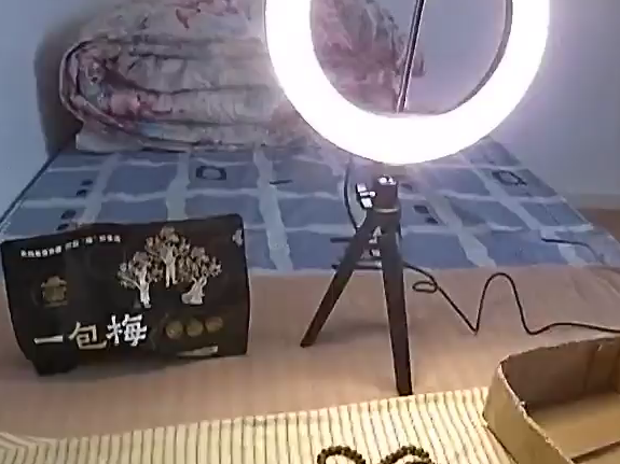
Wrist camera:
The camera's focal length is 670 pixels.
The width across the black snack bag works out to 13 cm.
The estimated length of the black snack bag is 23 cm.
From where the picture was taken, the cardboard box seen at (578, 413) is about 57 cm away.
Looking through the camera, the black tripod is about 60 cm away.
